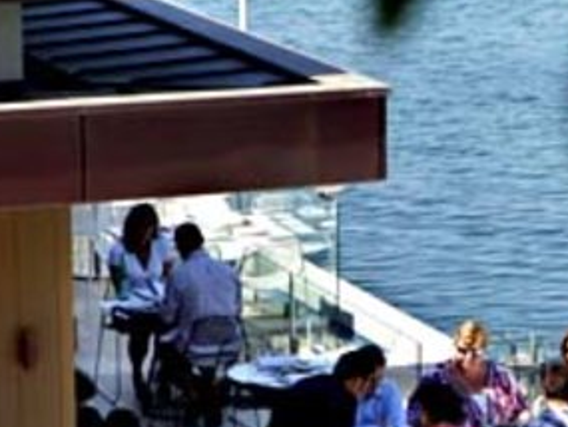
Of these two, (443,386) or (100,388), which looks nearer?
(443,386)

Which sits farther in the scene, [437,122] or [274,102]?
[274,102]

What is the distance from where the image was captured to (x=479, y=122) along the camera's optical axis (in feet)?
4.91

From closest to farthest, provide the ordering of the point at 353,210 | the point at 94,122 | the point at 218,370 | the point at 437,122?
1. the point at 437,122
2. the point at 353,210
3. the point at 94,122
4. the point at 218,370

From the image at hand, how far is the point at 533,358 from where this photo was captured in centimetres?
1805

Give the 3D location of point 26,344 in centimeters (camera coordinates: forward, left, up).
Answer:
(1388, 79, -40)

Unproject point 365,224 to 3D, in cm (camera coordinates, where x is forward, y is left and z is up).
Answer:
(243, -4, -1)

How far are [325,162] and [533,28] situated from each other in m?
12.5

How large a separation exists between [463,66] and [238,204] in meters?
21.0

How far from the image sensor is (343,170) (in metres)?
13.6

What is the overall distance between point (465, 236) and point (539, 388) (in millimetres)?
15577

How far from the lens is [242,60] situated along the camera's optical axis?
1473cm

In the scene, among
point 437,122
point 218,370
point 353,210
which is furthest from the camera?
point 218,370

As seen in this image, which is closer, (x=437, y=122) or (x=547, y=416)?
(x=437, y=122)

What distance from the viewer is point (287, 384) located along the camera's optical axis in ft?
56.1

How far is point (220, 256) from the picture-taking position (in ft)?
68.3

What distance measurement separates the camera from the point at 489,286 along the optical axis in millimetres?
1859

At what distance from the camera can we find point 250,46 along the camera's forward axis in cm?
1354

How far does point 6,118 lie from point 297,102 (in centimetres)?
101

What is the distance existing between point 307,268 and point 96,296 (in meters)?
1.51

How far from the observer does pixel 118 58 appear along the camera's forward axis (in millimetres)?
14903

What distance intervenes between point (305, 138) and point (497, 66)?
40.6 feet

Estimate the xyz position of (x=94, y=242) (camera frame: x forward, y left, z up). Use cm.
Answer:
(2186, 92, -14)
